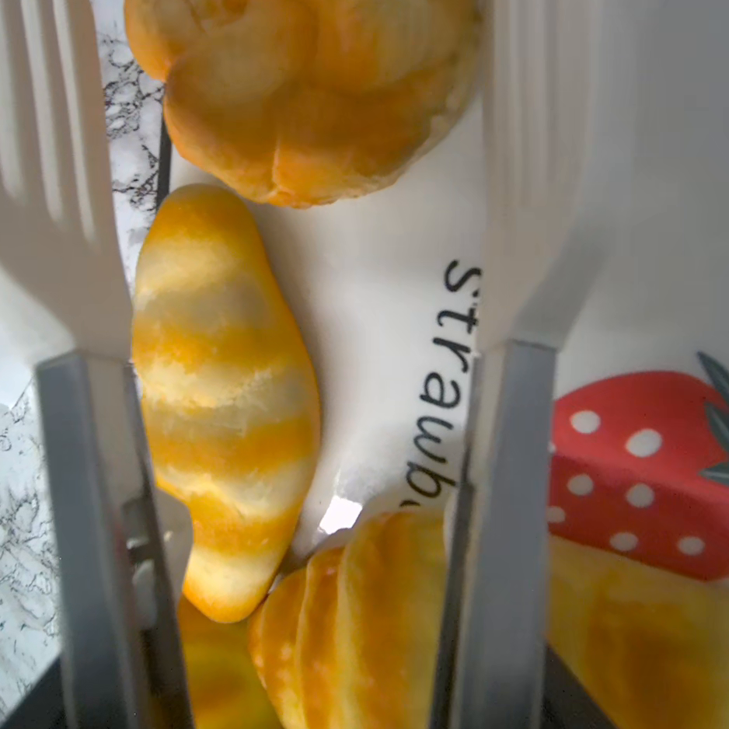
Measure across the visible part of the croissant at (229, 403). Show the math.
Real size ≈ 12.3 cm
Opposite edges: (191, 186), (264, 594)
Apparent size = √((264 − 191)² + (594 − 186)²) = 414 px
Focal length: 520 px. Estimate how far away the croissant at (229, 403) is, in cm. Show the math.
Distance = focal length × real size ÷ apparent size = 520 × 12.3 ÷ 414 = 15.4 cm
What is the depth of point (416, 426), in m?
0.15
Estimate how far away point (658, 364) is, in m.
0.12
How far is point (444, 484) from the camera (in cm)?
14.8
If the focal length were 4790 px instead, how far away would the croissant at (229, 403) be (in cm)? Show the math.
Distance = focal length × real size ÷ apparent size = 4790 × 12.3 ÷ 414 = 142.3 cm
